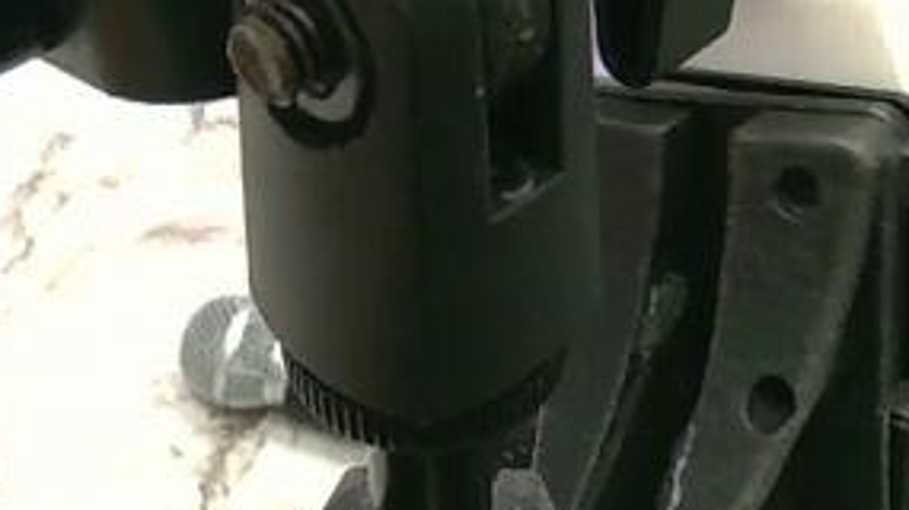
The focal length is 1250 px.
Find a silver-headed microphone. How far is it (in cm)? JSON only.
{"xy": [231, 361], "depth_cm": 53.1}
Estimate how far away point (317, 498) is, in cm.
53.4
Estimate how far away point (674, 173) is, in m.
0.21
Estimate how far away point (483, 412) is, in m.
0.09
